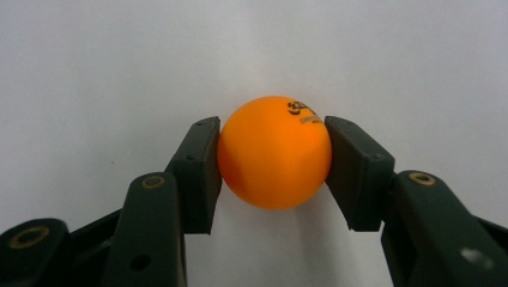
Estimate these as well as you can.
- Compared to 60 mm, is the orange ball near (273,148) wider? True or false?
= false
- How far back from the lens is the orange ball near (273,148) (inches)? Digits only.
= 3.3
